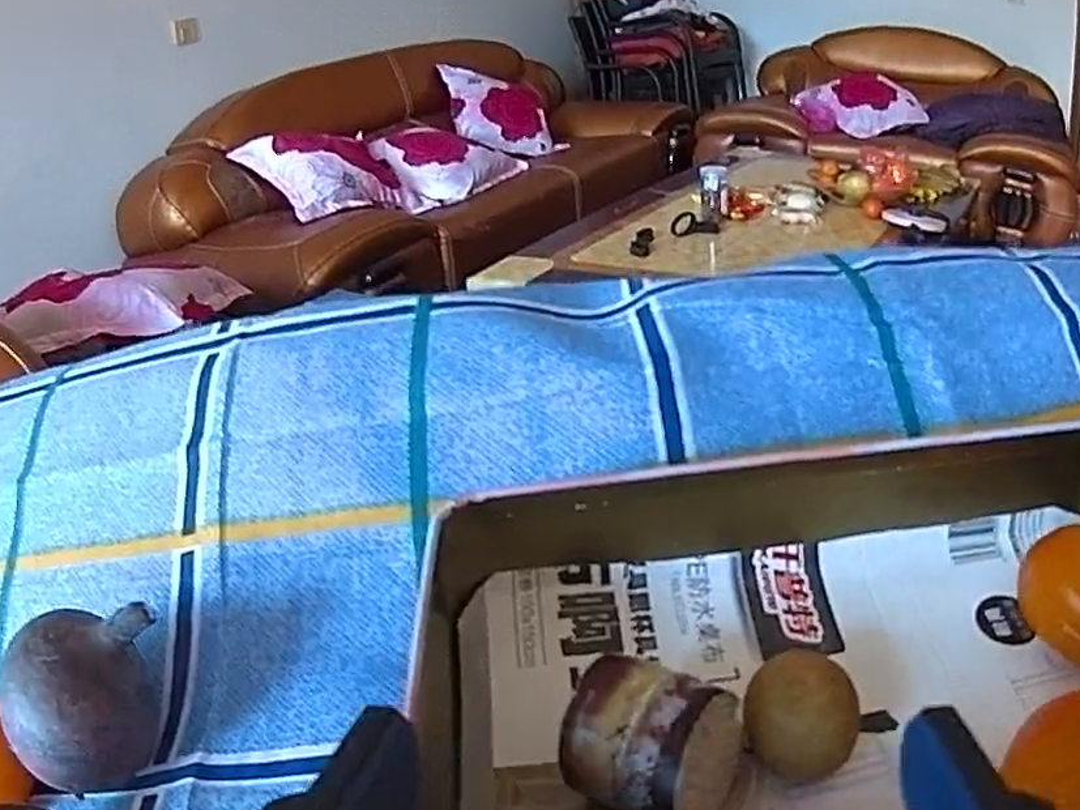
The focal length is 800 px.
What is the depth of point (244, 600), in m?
0.216
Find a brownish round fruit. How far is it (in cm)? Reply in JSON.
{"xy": [802, 713], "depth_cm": 16.6}
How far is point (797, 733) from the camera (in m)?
0.165
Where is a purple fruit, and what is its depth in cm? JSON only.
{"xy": [79, 700], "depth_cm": 15.3}
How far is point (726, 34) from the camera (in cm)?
338.1
